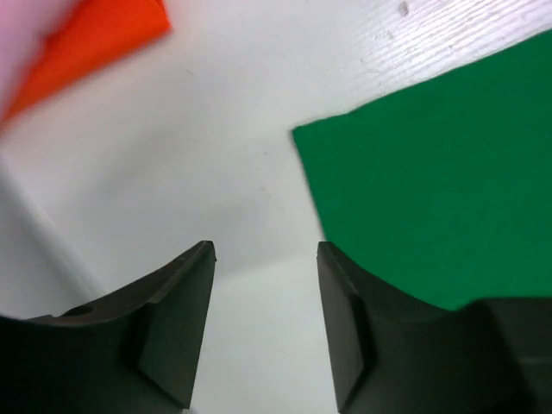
Along the camera's viewing axis, the spot at (390,270) is 0.264 m out.
Seen from the camera, the spot at (437,114) lies further off than the spot at (78,393) by about 0.163 m.
Compared with the spot at (36,183), the spot at (257,383) is farther from the lens by 0.052 m.
The spot at (269,369) sits 0.319 m from the camera.
In camera coordinates, the spot at (220,337) has a depth of 0.311 m.
The segment joining the spot at (437,114) and the spot at (220,337) has a length of 0.257 m.
